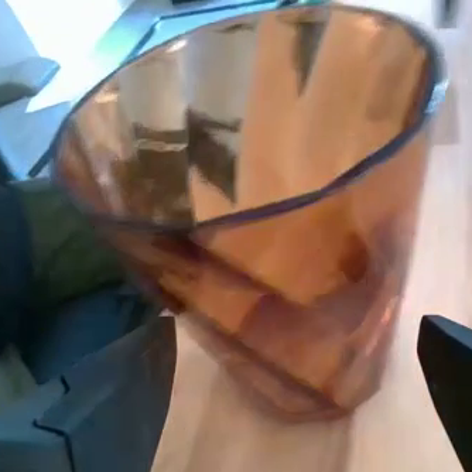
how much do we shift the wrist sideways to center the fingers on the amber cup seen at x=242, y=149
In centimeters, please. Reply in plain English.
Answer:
In the left-right direction, the amber cup seen at x=242, y=149 is displaced from the claw by 1.7 cm left.
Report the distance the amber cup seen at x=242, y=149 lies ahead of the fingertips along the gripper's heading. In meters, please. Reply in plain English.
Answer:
The approach-axis offset between the TCP and the amber cup seen at x=242, y=149 is 0.060 m.
